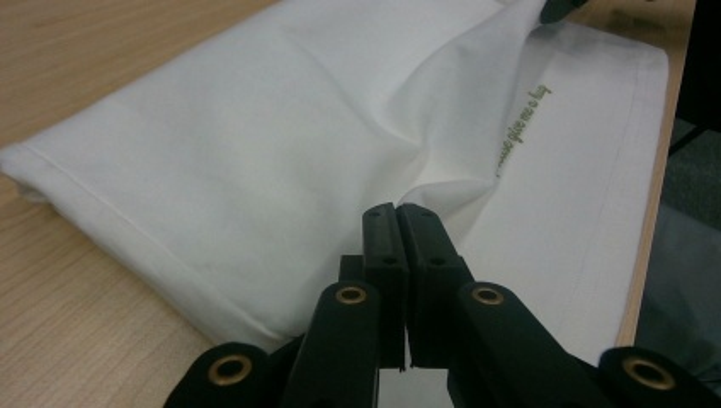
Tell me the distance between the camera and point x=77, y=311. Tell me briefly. 124 mm, roughly.
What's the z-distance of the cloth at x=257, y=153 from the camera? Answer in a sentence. It's about 162 mm away.
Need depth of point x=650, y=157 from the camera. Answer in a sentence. That's 204 mm.
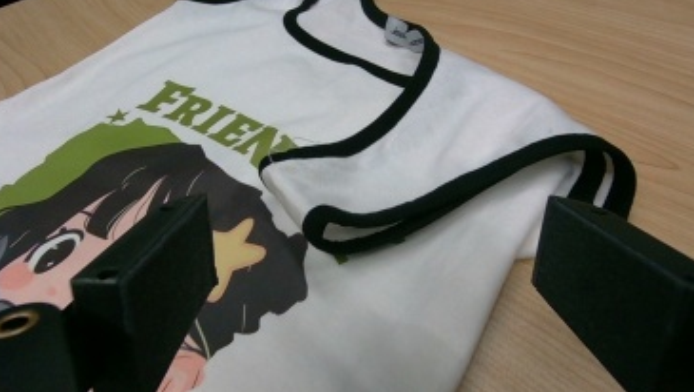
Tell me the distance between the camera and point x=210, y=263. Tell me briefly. 95 mm, roughly.
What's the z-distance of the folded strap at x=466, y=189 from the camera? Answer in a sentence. It's about 161 mm away.
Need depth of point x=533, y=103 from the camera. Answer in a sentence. That's 182 mm.
